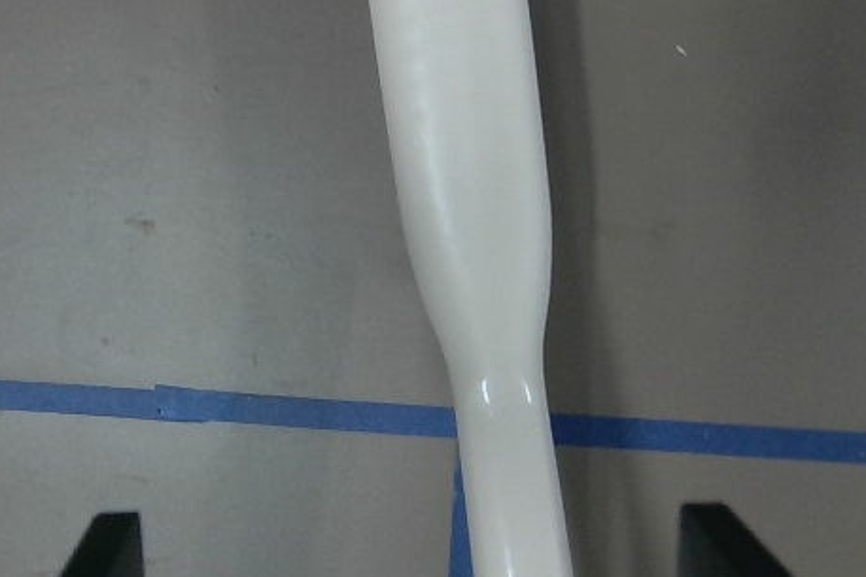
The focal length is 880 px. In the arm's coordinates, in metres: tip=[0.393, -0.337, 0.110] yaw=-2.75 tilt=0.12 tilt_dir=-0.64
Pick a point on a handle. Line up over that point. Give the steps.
Handle: pixel (462, 135)
Where the gripper would land: (408, 396)
Gap right in the image ≈ 0.015 m
Gap up in the image ≈ 0.076 m
Image right, in the arm's axes = (cos(yaw), sin(yaw)) = (cos(-2.75), sin(-2.75)) = (-0.924, -0.382)
Image up, in the arm's axes = (-sin(yaw), cos(yaw)) = (0.382, -0.924)
Move = gap right × image right + gap up × image up = 0.015 × (-0.924, -0.382) + 0.076 × (0.382, -0.924) = (0.015, -0.076) m
New position = tip + move = (0.393, -0.337) + (0.015, -0.076) = (0.408, -0.413) m
Length of the move = √(0.015² + (-0.076)²) = 0.077 m
Lined up before moving (within 0.02 m)? 0.077 ≥ 0.02, so no
